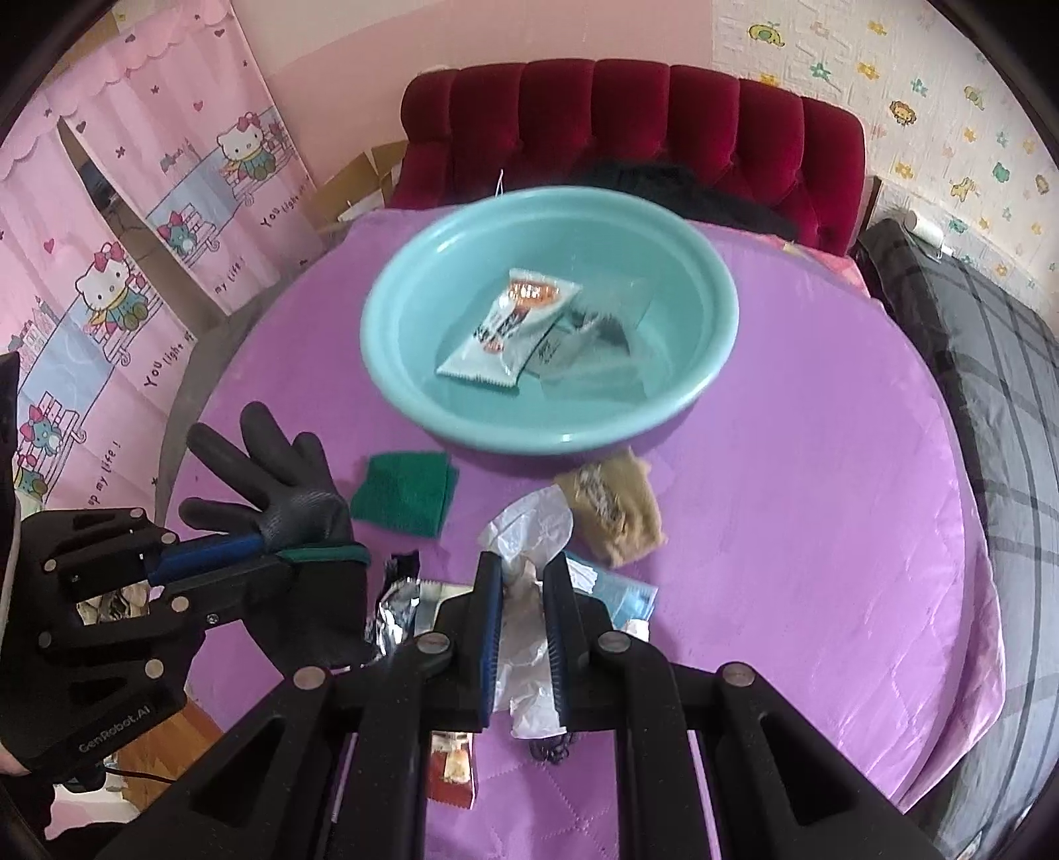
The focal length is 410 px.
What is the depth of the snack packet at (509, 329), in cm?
35.4
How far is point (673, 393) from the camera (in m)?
0.207
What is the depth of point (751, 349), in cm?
31.8
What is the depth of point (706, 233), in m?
0.399
